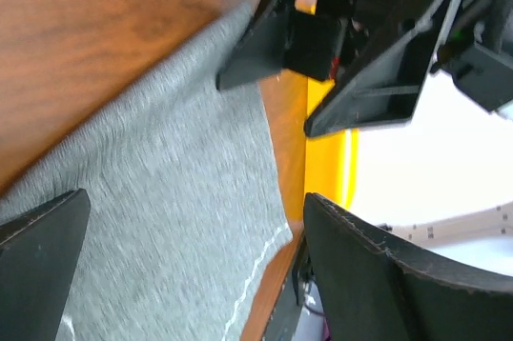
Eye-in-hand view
lateral correction for the cloth @ x=174, y=161 = left
the cloth @ x=174, y=161 depth along approach from fingertips (mm) = 55
